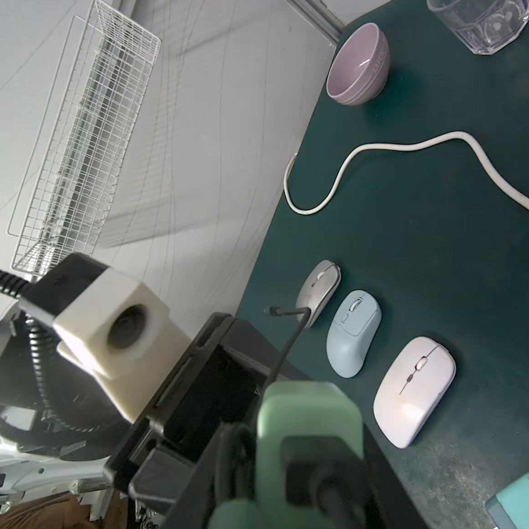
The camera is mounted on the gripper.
What is the longest dimension of the white wireless mouse at pixel <418, 377>? About 11 centimeters.
how far away is the silver-grey mouse at pixel <321, 284> from the camera in this shot About 48 centimeters.
distance from the silver-grey mouse at pixel <321, 284> to the white wireless mouse at pixel <418, 377>? About 20 centimeters.
What's the z-distance of the white wireless mouse at pixel <418, 377> from the camera? About 32 centimeters.
